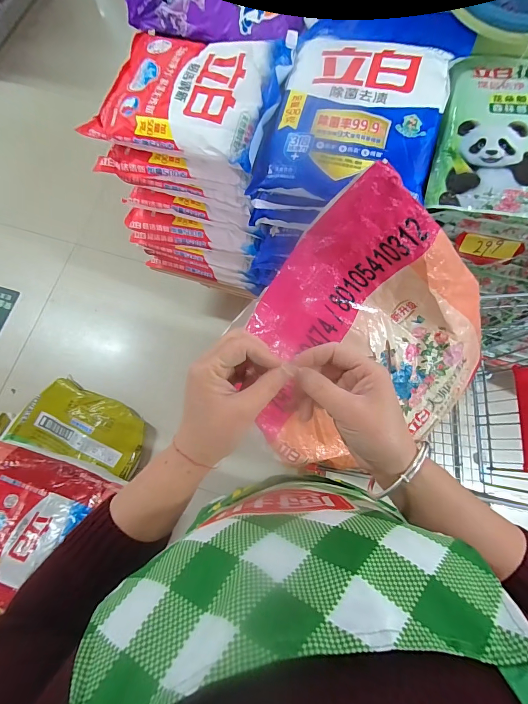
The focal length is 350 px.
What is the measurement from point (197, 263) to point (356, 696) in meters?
1.090

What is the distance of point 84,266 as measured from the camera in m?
1.462

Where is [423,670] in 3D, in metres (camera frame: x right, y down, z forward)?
(0.072, 0.144, 0.157)

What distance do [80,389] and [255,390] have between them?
1.244 meters

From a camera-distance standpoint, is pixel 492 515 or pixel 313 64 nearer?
pixel 492 515

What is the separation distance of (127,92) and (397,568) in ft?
3.161

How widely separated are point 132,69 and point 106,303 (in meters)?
0.855

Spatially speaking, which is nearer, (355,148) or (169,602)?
(169,602)

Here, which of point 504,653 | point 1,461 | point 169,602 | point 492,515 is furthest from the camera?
point 1,461

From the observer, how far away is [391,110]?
671 millimetres

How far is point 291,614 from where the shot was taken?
6.70 inches

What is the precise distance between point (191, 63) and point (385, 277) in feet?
2.227

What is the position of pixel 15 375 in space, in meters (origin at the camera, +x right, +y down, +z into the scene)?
(-0.968, 0.093, 1.353)

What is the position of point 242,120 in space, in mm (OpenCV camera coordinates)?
(-45, -485, 728)

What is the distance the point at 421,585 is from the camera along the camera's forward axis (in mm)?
188

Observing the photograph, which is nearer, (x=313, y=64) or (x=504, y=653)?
(x=504, y=653)

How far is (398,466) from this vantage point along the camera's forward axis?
267 millimetres

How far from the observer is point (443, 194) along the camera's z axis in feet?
2.128

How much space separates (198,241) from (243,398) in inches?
33.43

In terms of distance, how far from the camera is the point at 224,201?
0.873 metres

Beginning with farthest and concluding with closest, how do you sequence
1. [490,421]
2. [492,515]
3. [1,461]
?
[1,461] → [490,421] → [492,515]

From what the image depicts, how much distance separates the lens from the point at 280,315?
50.4 cm

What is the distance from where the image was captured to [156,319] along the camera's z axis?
1.449m
